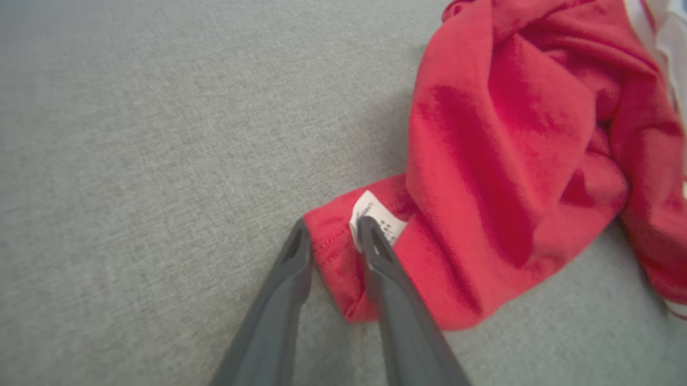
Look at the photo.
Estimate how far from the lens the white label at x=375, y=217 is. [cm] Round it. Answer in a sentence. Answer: From the viewpoint of this photo, the white label at x=375, y=217 is 11 cm away.
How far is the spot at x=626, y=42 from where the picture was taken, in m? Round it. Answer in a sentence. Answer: The spot at x=626, y=42 appears at a camera distance of 0.11 m.
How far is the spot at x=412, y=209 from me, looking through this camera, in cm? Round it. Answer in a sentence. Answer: The distance between the lens and the spot at x=412, y=209 is 11 cm.
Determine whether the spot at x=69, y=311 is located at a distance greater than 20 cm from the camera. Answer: no
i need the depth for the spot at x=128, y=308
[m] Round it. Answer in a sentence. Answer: The z-distance from the camera to the spot at x=128, y=308 is 0.08 m.
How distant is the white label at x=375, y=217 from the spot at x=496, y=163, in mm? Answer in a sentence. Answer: The vector from the spot at x=496, y=163 to the white label at x=375, y=217 has a length of 48 mm.
